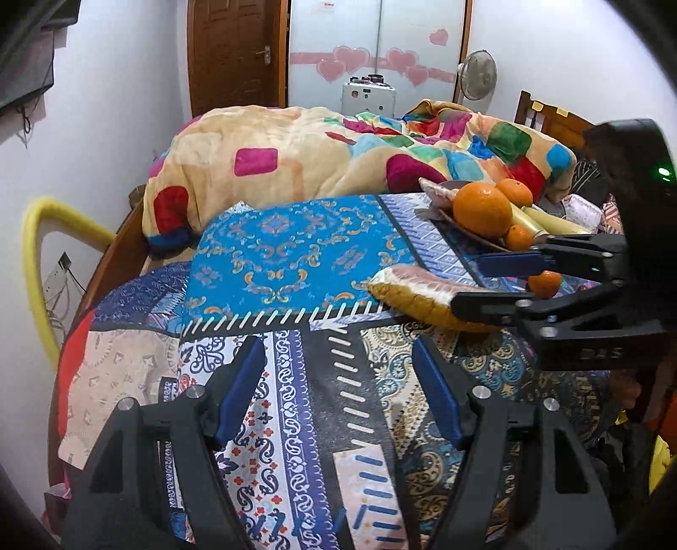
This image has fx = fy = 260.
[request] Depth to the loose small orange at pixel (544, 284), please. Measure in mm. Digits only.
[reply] 186
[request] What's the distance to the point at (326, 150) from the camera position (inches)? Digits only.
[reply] 20.3
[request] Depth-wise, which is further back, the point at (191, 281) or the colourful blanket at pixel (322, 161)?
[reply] colourful blanket at pixel (322, 161)
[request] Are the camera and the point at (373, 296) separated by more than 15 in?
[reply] Nope.
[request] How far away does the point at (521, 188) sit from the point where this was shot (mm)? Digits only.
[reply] 282
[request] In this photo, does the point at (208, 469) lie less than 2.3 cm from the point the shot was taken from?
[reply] Nope.
